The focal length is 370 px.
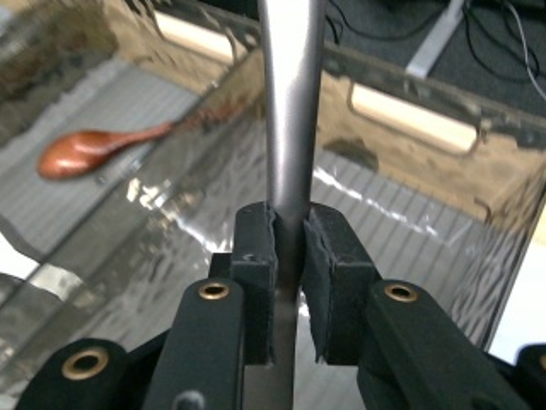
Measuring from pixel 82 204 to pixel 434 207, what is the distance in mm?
252

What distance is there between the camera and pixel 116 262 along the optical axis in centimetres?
19.5

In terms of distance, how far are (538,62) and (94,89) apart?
4.888 ft

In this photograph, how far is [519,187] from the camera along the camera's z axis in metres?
0.227

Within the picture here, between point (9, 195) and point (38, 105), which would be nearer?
point (9, 195)

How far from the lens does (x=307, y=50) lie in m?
0.075

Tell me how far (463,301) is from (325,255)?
0.161 m

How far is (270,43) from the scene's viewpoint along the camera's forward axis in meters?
0.074

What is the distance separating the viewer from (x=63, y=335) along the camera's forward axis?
0.552ft

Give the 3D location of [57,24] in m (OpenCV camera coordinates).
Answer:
(-0.178, -0.149, 0.293)

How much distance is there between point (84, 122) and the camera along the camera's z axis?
0.310 metres

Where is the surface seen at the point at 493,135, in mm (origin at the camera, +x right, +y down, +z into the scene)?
(125, -39, 218)

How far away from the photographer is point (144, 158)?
19.3 cm

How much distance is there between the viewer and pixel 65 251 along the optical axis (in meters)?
0.172

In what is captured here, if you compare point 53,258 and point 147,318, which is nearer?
point 53,258

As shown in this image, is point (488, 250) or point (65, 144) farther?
point (65, 144)

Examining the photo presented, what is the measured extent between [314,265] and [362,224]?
0.180 meters
